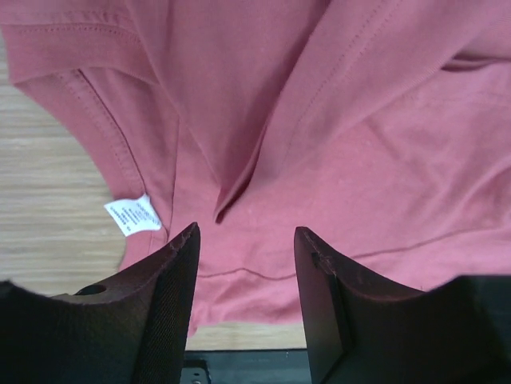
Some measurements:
**Question:** Is the closest approach of the TCP's axis to the cloth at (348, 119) within 2cm? Write 1 for yes and 0 for no.
**Answer:** 0

**Question:** The white label, left of the hand or right of it?
**Answer:** Left.

**Question:** if the hand moves 10cm straight ahead, does it still fall short of the cloth
Write 1 for yes and 0 for no.
**Answer:** 0

